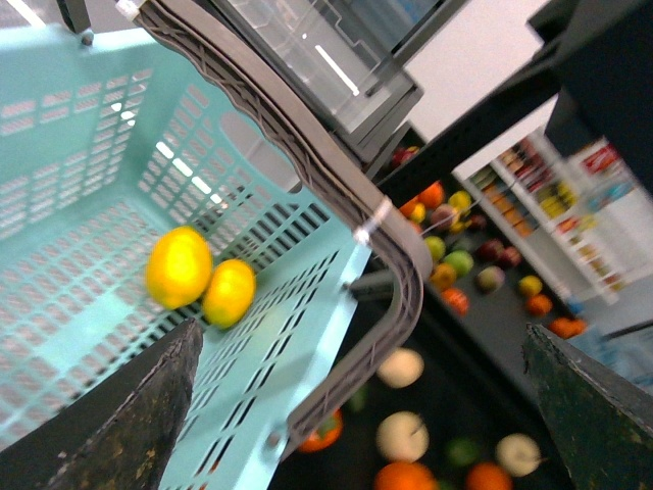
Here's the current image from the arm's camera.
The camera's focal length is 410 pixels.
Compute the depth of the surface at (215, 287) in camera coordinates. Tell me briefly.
41.9 centimeters.
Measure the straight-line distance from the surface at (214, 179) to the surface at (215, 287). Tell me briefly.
Just about 11.5 centimeters.
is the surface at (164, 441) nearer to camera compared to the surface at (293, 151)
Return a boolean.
True
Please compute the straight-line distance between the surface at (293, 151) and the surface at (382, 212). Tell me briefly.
Around 5.2 centimeters.
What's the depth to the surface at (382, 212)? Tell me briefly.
About 20.0 centimeters.
